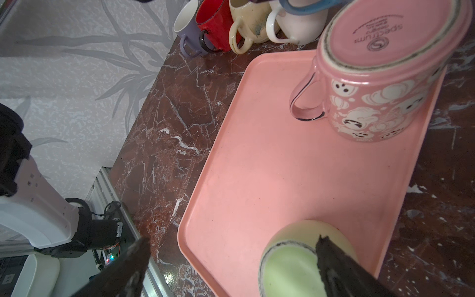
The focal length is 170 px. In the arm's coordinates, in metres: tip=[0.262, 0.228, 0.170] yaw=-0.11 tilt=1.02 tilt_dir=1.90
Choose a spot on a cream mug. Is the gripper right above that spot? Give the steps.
Cream mug: at (249, 13)
Going straight down, the gripper lands at: (268, 239)
Gap right in the picture ≈ -0.009 m
Gap up in the picture ≈ 0.325 m
Picture right, in the arm's axes = (cos(yaw), sin(yaw)) = (cos(-0.11), sin(-0.11)) = (0.994, -0.110)
Picture up, in the arm's axes = (-sin(yaw), cos(yaw)) = (0.110, 0.994)
Move = gap right × picture right + gap up × picture up = -0.009 × (0.994, -0.110) + 0.325 × (0.110, 0.994) = (0.027, 0.324) m
Target = tip + move = (0.262, 0.228) + (0.027, 0.324) = (0.289, 0.552) m
Length of the move = √(0.027² + 0.324²) = 0.325 m
Lined up (within 0.02 m)? 0.325 ≥ 0.02, so no
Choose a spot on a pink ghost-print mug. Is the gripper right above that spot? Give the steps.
Pink ghost-print mug: at (388, 43)
Going straight down, the gripper lands at: (268, 239)
Gap right in the picture ≈ 0.109 m
Gap up in the picture ≈ 0.121 m
Picture right, in the arm's axes = (cos(yaw), sin(yaw)) = (cos(-0.11), sin(-0.11)) = (0.994, -0.110)
Picture up, in the arm's axes = (-sin(yaw), cos(yaw)) = (0.110, 0.994)
Move = gap right × picture right + gap up × picture up = 0.109 × (0.994, -0.110) + 0.121 × (0.110, 0.994) = (0.122, 0.108) m
Target = tip + move = (0.262, 0.228) + (0.122, 0.108) = (0.384, 0.336) m
Length of the move = √(0.122² + 0.108²) = 0.163 m
Lined up (within 0.02 m)? 0.163 ≥ 0.02, so no
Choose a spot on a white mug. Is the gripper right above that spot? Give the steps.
White mug: at (302, 28)
Going straight down, the gripper lands at: (268, 239)
Gap right in the picture ≈ 0.061 m
Gap up in the picture ≈ 0.276 m
Picture right, in the arm's axes = (cos(yaw), sin(yaw)) = (cos(-0.11), sin(-0.11)) = (0.994, -0.110)
Picture up, in the arm's axes = (-sin(yaw), cos(yaw)) = (0.110, 0.994)
Move = gap right × picture right + gap up × picture up = 0.061 × (0.994, -0.110) + 0.276 × (0.110, 0.994) = (0.091, 0.268) m
Target = tip + move = (0.262, 0.228) + (0.091, 0.268) = (0.353, 0.496) m
Length of the move = √(0.091² + 0.268²) = 0.283 m
Lined up (within 0.02 m)? 0.283 ≥ 0.02, so no
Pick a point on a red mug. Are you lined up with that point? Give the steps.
Red mug: at (210, 24)
Going straight down, the gripper lands at: (268, 239)
Gap right in the picture ≈ -0.097 m
Gap up in the picture ≈ 0.374 m
Picture right, in the arm's axes = (cos(yaw), sin(yaw)) = (cos(-0.11), sin(-0.11)) = (0.994, -0.110)
Picture up, in the arm's axes = (-sin(yaw), cos(yaw)) = (0.110, 0.994)
Move = gap right × picture right + gap up × picture up = -0.097 × (0.994, -0.110) + 0.374 × (0.110, 0.994) = (-0.055, 0.382) m
Target = tip + move = (0.262, 0.228) + (-0.055, 0.382) = (0.207, 0.610) m
Length of the move = √((-0.055)² + 0.382²) = 0.386 m
Lined up (within 0.02 m)? 0.386 ≥ 0.02, so no
